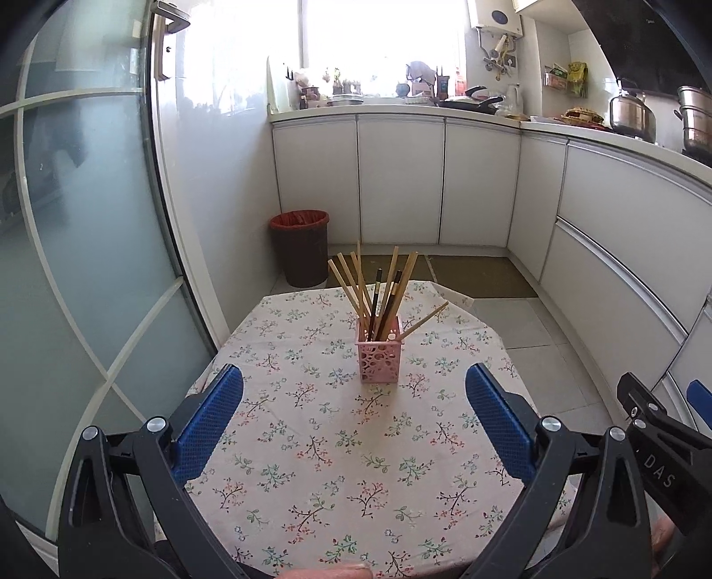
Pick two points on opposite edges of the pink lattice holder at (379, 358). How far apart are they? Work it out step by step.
Physical span ≈ 7.1 cm
Opposite edges: (357, 352), (401, 349)
Span in the image = sqrt((401 - 357)^2 + (352 - 349)^2) = 44 px
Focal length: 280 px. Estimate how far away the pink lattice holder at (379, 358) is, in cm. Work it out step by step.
Distance = focal length * physical span / span in the image = 280 * 7.1 / 44 = 45.2 cm
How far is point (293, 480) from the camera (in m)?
0.32
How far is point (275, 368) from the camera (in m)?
0.51
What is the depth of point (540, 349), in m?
0.83
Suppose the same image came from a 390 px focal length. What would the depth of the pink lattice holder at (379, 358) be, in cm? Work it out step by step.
Distance = focal length * physical span / span in the image = 390 * 7.1 / 44 = 62.9 cm
